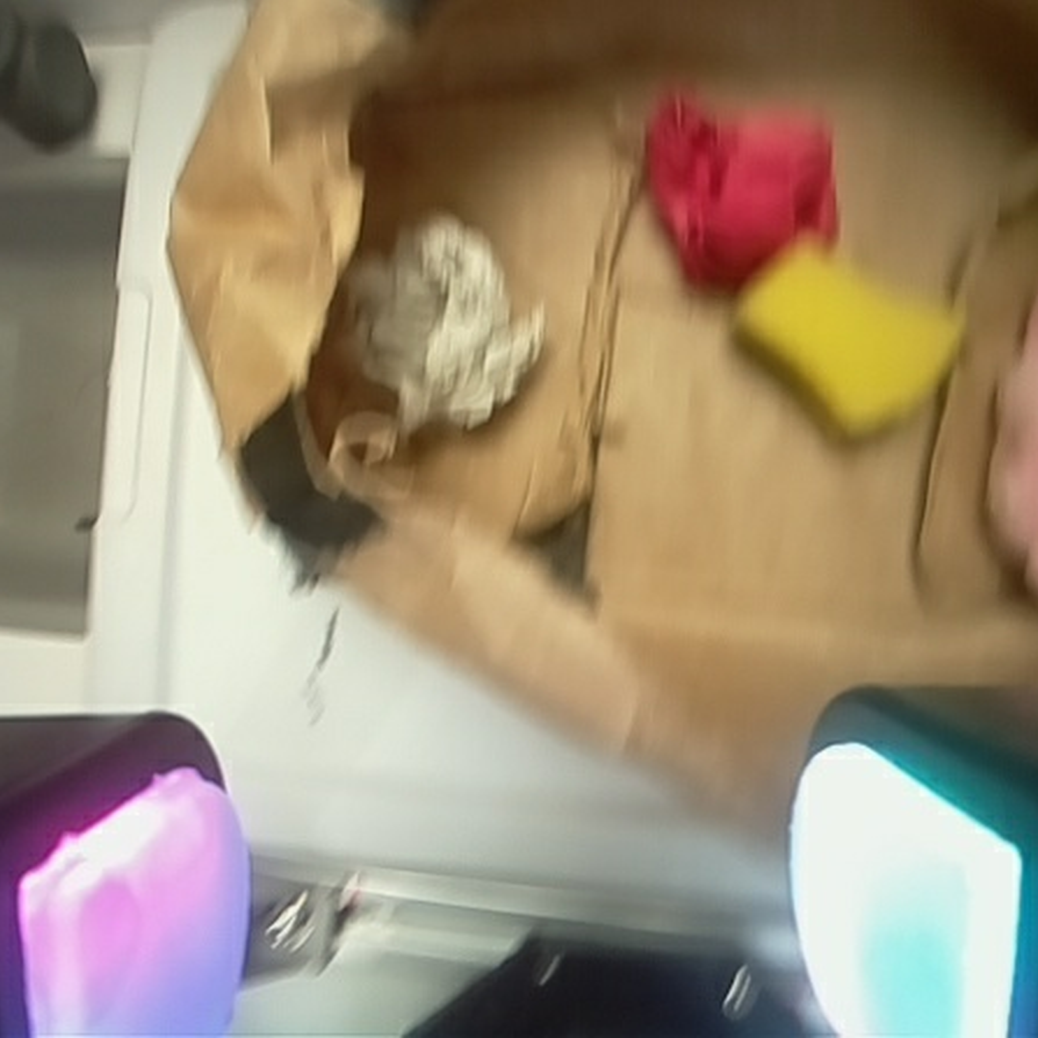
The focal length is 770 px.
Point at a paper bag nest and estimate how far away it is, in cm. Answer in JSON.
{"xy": [651, 551], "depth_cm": 24.1}
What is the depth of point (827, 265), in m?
0.21
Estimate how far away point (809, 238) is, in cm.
22.6
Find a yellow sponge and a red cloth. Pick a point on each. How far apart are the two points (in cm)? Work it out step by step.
Yellow sponge: at (871, 354), depth ≈ 20.8 cm
Red cloth: at (744, 184), depth ≈ 19.7 cm
Offset across the image ≈ 5.7 cm
Depth offset = 20.8 − 19.7 = 1.1 cm
Distance = √(offset across the image² + depth offset²) = √(5.7² + 1.1²) = 5.8 cm
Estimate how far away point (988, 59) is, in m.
0.23
